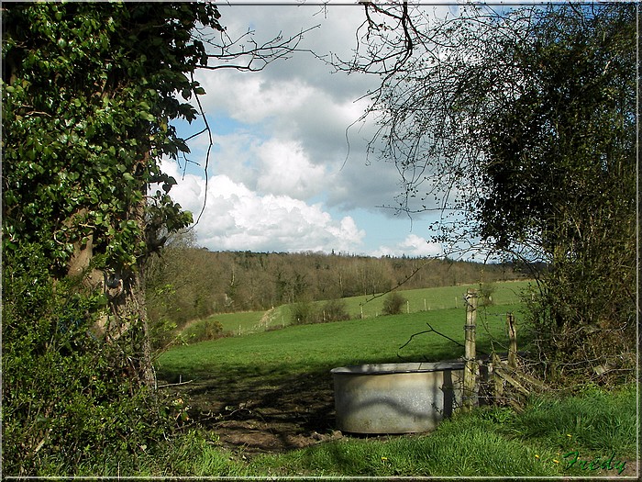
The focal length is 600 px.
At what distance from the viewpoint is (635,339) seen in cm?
702

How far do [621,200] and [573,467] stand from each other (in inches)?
148

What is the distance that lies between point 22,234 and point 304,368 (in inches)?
473

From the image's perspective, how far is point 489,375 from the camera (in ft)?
22.0

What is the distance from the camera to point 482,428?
17.9ft

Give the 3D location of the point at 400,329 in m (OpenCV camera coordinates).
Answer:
(4.00, 4.44, 30.08)

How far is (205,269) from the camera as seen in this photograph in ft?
75.6

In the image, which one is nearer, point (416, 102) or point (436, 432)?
point (436, 432)

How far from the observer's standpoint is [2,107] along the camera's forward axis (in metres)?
4.24

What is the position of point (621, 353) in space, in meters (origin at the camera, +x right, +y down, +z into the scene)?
(3.49, 1.30, 6.93)

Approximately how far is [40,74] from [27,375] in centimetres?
217

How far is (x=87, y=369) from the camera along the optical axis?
4.08 metres

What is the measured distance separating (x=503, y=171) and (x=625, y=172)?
146 centimetres

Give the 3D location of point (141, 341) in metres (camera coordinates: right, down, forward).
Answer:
(-1.40, 0.78, 4.66)

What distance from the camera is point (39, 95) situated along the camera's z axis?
14.4ft

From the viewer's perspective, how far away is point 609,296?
22.7 feet

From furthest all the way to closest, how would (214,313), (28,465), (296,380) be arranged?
1. (214,313)
2. (296,380)
3. (28,465)

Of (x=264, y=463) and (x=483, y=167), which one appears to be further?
(x=483, y=167)

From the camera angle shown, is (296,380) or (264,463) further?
(296,380)

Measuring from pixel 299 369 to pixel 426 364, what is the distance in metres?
7.64

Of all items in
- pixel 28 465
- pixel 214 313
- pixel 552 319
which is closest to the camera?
pixel 28 465

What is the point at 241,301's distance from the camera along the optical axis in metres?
31.8

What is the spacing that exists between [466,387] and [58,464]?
4380 millimetres
